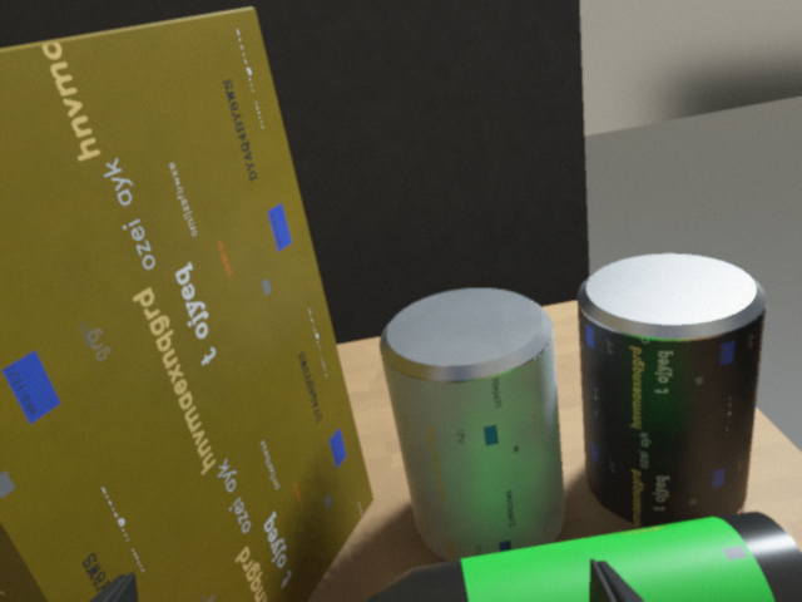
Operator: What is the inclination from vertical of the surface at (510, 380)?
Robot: 0°.
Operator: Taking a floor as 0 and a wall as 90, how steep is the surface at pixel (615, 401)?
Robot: 90°.
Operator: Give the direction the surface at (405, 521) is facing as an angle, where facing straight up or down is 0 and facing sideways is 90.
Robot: 0°.
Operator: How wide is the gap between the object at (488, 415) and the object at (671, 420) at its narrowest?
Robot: 14 millimeters.
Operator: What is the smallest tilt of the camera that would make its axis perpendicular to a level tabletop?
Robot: 64°.
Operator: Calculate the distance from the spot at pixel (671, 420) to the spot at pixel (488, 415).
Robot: 77 millimeters.
